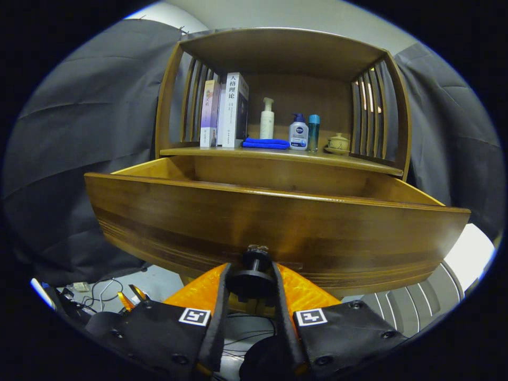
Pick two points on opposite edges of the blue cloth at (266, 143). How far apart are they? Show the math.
Physical size ≈ 13.2 cm
Endpoints: (243, 142), (289, 144)
Apparent size = √((289 - 243)² + (144 - 142)²) = 46 px
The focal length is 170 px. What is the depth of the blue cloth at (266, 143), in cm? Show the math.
Depth = focal length · physical size / apparent size = 170 · 13.2 / 46 = 48.8 cm
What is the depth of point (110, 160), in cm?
62.7
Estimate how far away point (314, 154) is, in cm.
36.2
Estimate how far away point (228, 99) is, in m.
0.403
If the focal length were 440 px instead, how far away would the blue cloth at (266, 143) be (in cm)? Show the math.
Depth = focal length · physical size / apparent size = 440 · 13.2 / 46 = 126.3 cm
